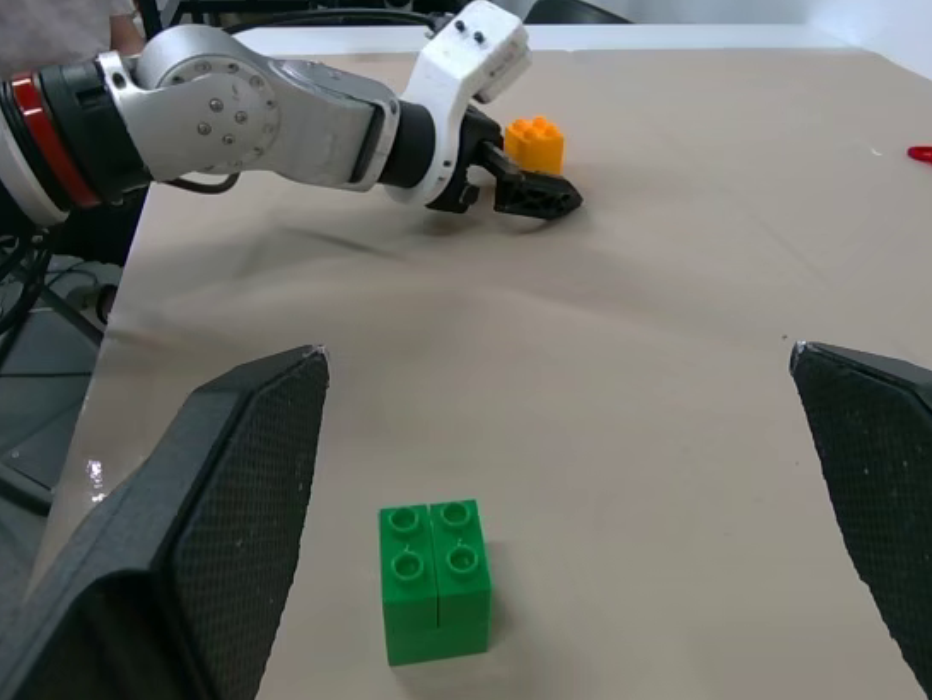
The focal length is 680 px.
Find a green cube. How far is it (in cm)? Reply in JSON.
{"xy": [434, 577], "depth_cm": 18.8}
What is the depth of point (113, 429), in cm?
27.5
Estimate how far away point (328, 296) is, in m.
0.35
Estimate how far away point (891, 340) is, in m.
0.35
